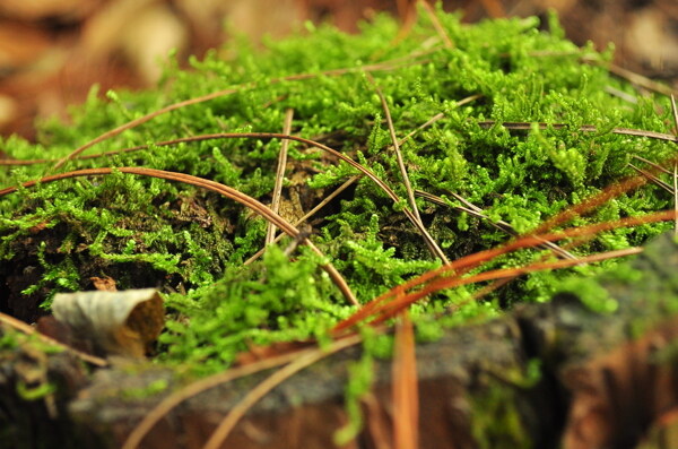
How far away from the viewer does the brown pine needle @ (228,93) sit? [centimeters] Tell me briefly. 22.9 centimeters or so.
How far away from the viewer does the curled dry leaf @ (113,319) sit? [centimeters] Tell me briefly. 16.3 centimeters or so.
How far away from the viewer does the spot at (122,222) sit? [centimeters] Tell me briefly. 19.5 centimeters or so.
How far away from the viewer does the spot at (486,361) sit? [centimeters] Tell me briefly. 14.6 centimeters or so.
